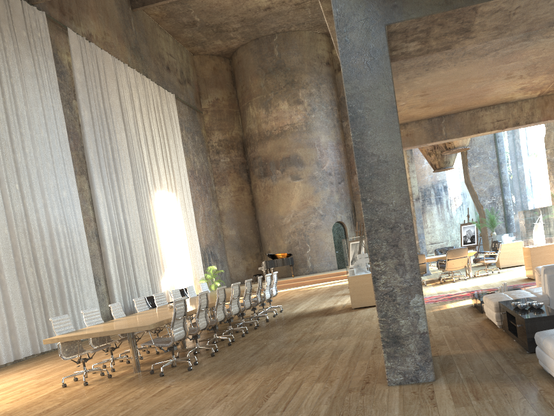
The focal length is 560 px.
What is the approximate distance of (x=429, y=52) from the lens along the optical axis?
6238 millimetres

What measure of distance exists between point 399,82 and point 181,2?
15902 millimetres

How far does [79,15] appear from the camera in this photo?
18.2 m

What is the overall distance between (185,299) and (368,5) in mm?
4605

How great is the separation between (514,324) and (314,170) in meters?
21.0

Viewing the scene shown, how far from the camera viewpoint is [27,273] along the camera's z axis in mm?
12769

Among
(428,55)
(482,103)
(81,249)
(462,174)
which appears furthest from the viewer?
(462,174)

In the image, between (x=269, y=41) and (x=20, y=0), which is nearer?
(x=20, y=0)

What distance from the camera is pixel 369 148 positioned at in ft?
17.3

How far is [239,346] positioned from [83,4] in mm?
13643

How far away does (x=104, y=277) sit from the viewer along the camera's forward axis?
16228 mm

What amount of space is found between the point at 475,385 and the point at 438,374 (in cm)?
60

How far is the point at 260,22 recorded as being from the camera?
2610cm

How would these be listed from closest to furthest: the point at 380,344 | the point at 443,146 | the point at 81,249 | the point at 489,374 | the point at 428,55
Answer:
1. the point at 489,374
2. the point at 380,344
3. the point at 428,55
4. the point at 81,249
5. the point at 443,146

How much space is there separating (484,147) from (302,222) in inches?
403

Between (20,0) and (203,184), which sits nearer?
(20,0)

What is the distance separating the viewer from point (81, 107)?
1678 centimetres

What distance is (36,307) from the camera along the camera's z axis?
12.8 meters

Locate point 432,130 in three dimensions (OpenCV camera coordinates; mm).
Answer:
(3417, -1687, 12658)

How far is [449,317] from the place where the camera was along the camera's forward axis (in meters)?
8.73

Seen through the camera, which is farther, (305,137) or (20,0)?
(305,137)

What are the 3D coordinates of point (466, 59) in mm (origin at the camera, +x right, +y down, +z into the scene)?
(2837, -2197, 8779)

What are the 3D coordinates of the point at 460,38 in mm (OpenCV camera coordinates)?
(1854, -1690, 5950)
